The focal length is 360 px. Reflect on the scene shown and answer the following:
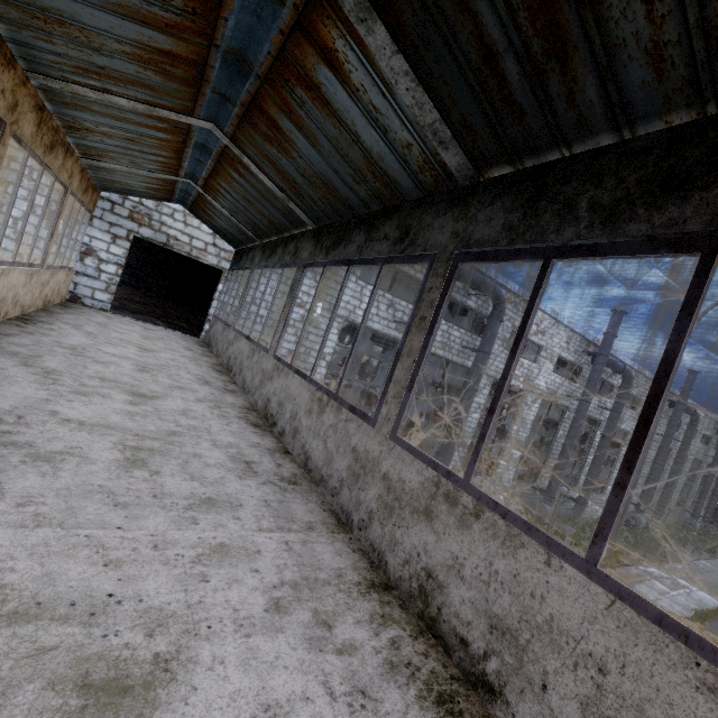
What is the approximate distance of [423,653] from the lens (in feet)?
6.16

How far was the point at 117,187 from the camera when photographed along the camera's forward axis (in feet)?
28.0

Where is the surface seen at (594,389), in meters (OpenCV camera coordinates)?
(13.38, 1.76, 20.44)

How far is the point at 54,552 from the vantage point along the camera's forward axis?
5.57 ft

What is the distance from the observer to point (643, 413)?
4.97 feet

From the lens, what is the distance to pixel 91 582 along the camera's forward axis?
1608mm

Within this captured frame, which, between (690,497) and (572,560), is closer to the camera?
(572,560)

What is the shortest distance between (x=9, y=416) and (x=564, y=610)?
3.81m

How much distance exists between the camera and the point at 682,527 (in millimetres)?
33219

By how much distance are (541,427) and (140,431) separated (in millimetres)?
46793

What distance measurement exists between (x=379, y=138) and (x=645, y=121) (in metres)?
1.88

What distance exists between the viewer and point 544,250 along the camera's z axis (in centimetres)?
212

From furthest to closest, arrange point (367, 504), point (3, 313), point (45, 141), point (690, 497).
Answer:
point (690, 497) > point (3, 313) > point (45, 141) > point (367, 504)

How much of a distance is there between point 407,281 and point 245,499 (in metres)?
22.0

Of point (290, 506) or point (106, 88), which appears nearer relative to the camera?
point (290, 506)

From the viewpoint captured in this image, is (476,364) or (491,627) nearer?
(491,627)

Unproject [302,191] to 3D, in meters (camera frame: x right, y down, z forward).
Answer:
(-0.75, -2.21, 4.73)

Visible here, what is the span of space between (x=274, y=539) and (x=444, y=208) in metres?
2.84

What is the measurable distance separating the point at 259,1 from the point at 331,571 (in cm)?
390

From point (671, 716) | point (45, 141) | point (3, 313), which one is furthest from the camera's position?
point (3, 313)

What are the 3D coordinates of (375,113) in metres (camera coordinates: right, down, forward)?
(0.13, -1.92, 2.80)

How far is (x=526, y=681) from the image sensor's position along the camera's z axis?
1.59 meters

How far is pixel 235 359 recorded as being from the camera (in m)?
7.30
